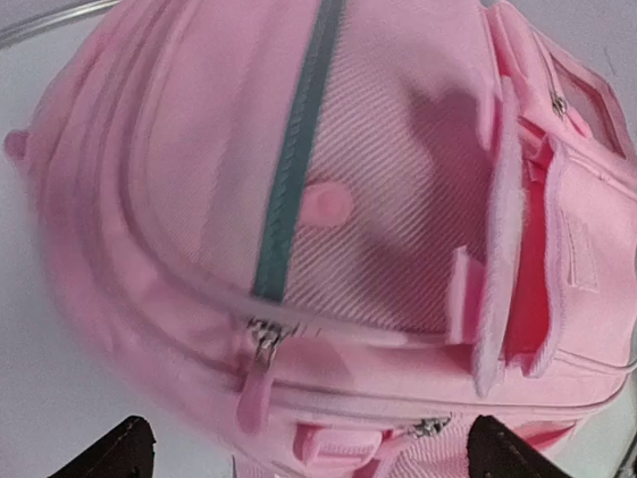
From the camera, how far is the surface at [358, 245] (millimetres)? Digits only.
119
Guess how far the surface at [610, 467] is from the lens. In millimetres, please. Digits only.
313
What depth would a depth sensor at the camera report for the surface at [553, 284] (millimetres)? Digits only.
150
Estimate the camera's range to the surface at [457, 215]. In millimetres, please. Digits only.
130
